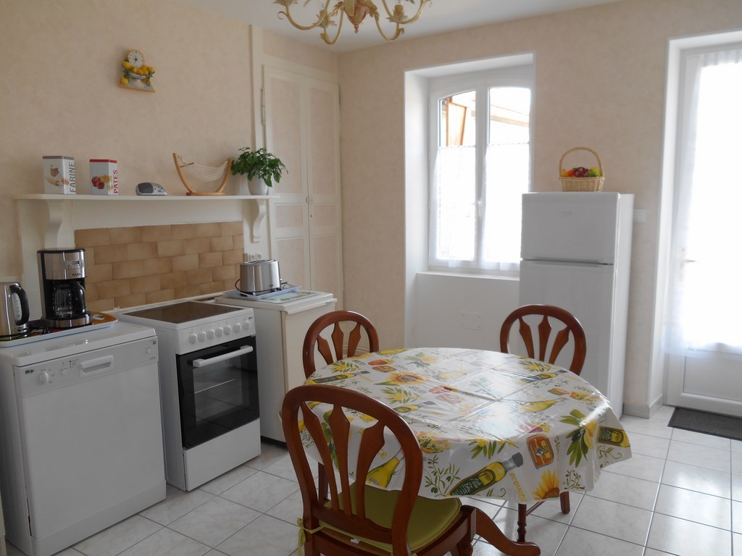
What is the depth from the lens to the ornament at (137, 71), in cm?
312.7
